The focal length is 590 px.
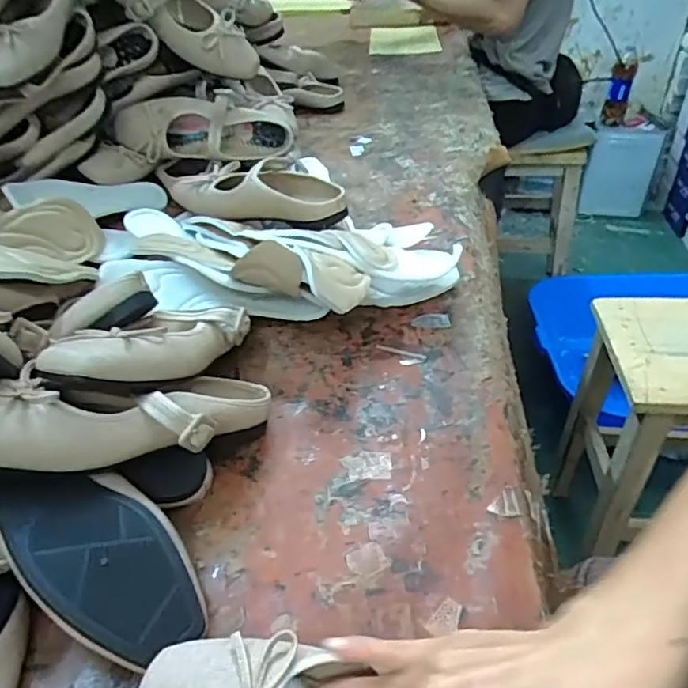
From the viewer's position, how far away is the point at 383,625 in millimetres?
367

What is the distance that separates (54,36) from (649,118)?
2096 mm

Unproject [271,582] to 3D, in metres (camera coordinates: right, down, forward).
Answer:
(-0.049, 0.160, 0.393)

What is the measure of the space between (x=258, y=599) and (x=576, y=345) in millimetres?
1389

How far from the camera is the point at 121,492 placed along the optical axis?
0.395 meters

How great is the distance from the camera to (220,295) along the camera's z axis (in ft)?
2.014

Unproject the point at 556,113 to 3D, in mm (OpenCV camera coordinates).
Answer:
(482, -523, 1328)

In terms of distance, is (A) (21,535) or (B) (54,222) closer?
(A) (21,535)

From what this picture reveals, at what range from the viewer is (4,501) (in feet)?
1.179

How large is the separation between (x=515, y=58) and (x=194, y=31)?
73.4 centimetres

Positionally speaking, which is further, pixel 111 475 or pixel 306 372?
pixel 306 372

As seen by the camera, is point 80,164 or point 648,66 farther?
point 648,66

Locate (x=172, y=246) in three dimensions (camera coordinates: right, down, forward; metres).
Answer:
(-0.189, -0.107, 0.643)

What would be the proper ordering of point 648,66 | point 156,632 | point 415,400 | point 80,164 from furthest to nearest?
1. point 648,66
2. point 80,164
3. point 415,400
4. point 156,632

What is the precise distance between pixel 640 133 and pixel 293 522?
6.972ft

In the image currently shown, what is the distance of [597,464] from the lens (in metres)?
1.049

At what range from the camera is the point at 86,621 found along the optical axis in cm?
33.3

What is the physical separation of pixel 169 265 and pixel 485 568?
434mm

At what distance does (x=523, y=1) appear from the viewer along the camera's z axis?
114.8 cm

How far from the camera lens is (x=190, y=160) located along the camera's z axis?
84.1 cm

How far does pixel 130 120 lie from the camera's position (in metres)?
0.819

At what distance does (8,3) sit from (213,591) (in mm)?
643

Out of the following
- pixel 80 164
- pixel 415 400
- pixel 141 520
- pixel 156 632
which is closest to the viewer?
pixel 156 632
